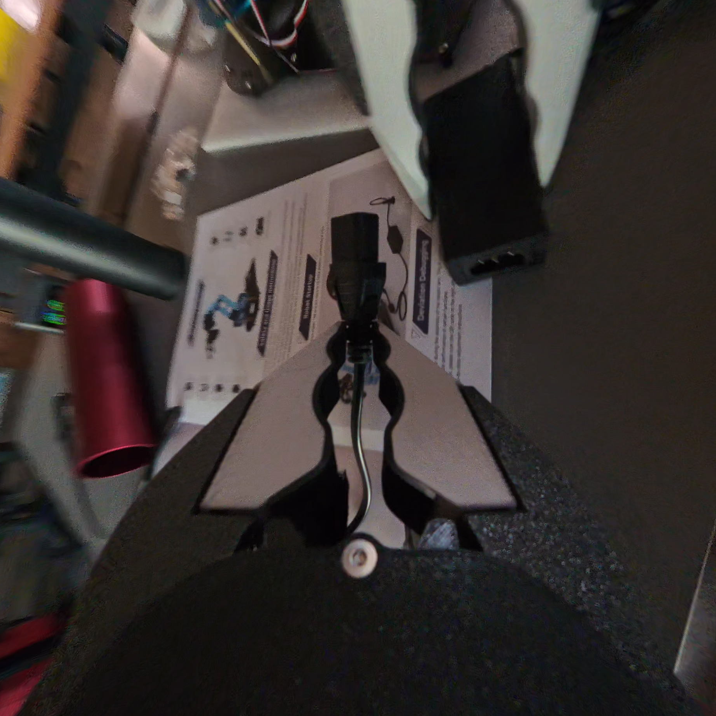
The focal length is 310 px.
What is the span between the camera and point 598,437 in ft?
0.445

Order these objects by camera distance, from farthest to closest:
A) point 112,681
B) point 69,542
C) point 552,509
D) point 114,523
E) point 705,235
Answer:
point 69,542 > point 114,523 > point 705,235 > point 552,509 > point 112,681

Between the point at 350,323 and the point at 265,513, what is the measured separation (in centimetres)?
8.9

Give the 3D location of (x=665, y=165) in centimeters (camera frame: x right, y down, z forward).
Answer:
(13.9, -8.7, 13.8)

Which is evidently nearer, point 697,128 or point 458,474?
point 458,474

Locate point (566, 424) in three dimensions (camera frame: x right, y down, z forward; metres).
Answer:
(0.096, 0.030, 0.142)

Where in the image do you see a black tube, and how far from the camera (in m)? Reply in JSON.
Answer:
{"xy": [83, 244], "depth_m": 0.262}

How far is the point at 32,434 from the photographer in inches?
18.96

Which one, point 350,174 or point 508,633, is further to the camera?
point 350,174

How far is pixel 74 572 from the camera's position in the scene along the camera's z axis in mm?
1805

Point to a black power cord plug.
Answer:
(356, 260)

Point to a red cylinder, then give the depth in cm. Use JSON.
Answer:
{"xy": [107, 378], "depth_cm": 30.3}

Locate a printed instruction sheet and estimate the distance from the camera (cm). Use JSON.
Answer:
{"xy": [249, 305], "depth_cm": 26.7}

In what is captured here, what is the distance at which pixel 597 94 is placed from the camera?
156 mm

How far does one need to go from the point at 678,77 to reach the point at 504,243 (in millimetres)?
114

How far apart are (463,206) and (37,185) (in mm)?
1300

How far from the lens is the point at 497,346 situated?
0.532 feet

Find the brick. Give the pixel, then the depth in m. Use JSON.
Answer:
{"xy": [485, 171], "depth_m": 0.146}

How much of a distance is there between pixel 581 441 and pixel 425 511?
4.32 inches

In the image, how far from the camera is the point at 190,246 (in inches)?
13.04

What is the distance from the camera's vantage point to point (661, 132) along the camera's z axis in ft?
0.460

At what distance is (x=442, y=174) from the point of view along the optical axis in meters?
0.157
